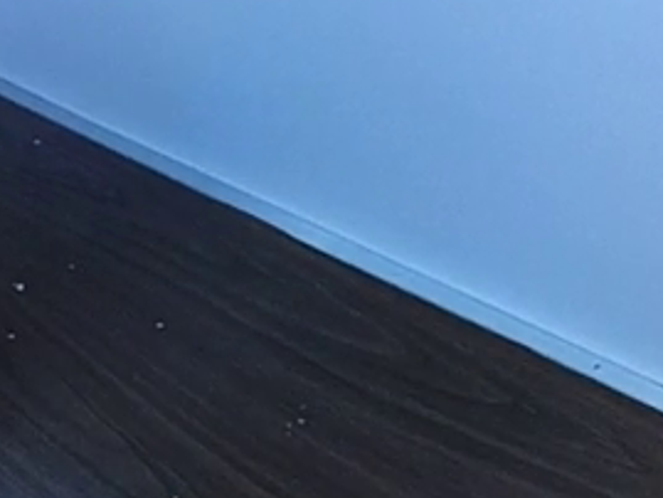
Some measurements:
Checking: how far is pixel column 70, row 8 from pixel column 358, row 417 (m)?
0.495m.
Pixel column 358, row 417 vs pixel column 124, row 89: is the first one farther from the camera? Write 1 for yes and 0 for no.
0
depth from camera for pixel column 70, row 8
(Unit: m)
0.776m.
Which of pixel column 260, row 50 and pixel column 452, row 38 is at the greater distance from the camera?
Pixel column 260, row 50.
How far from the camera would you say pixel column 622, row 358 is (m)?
0.584m.
